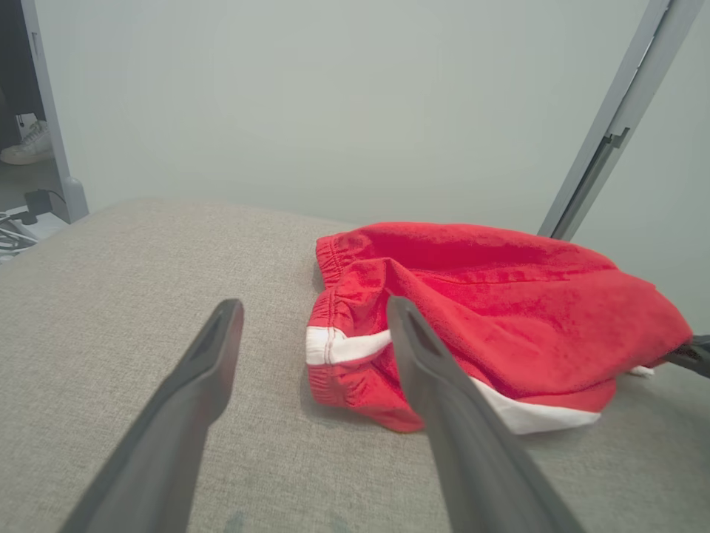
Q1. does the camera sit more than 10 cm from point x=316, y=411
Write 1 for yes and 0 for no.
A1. 1

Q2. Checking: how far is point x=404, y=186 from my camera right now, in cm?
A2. About 68.0 cm

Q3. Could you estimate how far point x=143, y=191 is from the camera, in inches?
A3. About 27.6 in

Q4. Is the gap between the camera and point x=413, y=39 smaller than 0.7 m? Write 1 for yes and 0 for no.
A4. 1

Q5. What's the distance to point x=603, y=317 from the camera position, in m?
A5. About 0.244 m

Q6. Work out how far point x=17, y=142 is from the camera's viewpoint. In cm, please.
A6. About 130.8 cm

